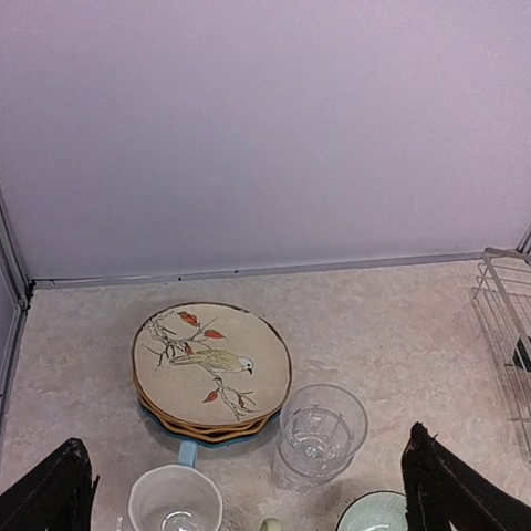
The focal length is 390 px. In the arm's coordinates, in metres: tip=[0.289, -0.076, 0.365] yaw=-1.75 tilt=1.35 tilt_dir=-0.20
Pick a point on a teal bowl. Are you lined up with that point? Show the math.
Teal bowl: pixel (378, 511)
Where the gripper would land if lowered vertically: below the image
Offset right in the image ~ 0.186 m
Offset up in the image ~ 0.067 m
Image right, in the arm's axes = (cos(yaw), sin(yaw)) = (cos(-1.75), sin(-1.75)) = (-0.178, -0.984)
Image up, in the arm's axes = (-sin(yaw), cos(yaw)) = (0.984, -0.178)
Move = offset right * image right + offset up * image up = 0.186 * (-0.178, -0.984) + 0.067 * (0.984, -0.178) = (0.033, -0.195) m
Target = tip + move = (0.289, -0.076) + (0.033, -0.195) = (0.322, -0.271) m
Distance to move = sqrt(0.033**2 + (-0.195)**2) = 0.198 m
Lined up (within 0.02 m)? 0.198 >= 0.02, so no
